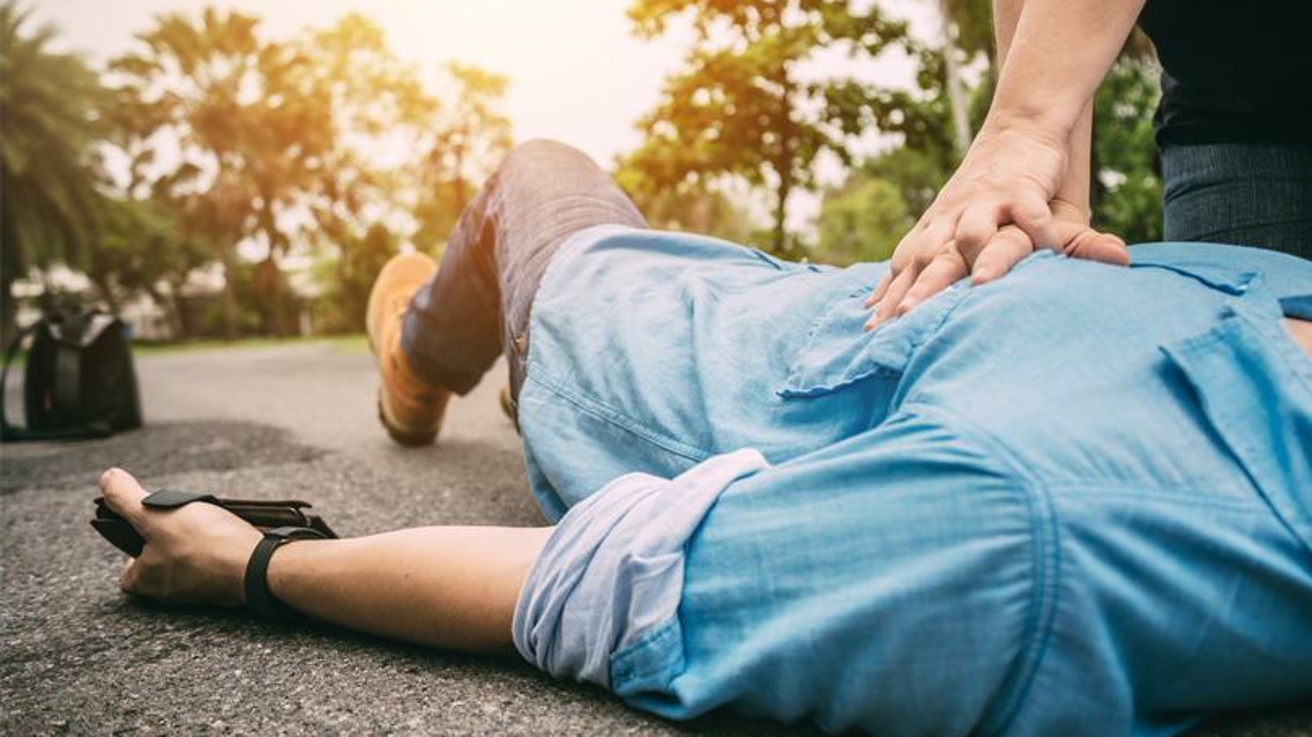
How wide is the brown shoe at pixel (x=397, y=370), so I know how far to open the claw (mm)?

121 mm

I'd like the distance from the camera to the brown shoe at pixel (x=397, y=370). (Unit: mm)

1281 mm

Depth of the wristwatch from the viewer (mm)?

673 mm

